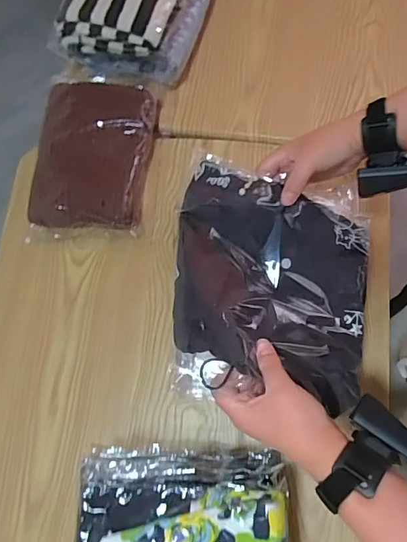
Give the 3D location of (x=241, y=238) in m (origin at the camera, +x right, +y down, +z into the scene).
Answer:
(0.044, -0.033, 0.469)

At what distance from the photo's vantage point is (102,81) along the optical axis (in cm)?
74.5

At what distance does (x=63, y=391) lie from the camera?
663 mm

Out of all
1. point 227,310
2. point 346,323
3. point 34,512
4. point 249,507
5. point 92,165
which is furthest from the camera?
point 92,165

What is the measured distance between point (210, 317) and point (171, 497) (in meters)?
0.218

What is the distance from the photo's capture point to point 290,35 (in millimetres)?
835

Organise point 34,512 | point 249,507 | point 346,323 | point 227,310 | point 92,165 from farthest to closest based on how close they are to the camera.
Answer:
1. point 92,165
2. point 34,512
3. point 346,323
4. point 249,507
5. point 227,310

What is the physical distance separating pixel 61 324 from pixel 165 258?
181 millimetres

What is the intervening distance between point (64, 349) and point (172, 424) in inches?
7.93

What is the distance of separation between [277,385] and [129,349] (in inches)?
13.32

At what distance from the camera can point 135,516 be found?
0.458m

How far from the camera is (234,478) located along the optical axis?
47.6cm

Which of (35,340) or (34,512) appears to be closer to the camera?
(34,512)

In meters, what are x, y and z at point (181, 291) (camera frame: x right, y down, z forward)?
(-0.016, 0.020, 0.407)

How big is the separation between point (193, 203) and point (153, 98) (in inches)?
12.64

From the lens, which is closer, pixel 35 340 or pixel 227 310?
pixel 227 310

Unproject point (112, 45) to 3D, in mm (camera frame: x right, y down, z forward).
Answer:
(-126, -331, 694)

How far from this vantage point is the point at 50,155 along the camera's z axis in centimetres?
71.9

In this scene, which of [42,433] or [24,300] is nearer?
[42,433]

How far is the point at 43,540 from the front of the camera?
59.1 cm

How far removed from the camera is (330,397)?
0.418 metres

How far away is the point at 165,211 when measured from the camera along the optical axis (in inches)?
28.07

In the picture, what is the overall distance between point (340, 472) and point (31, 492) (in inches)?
18.55
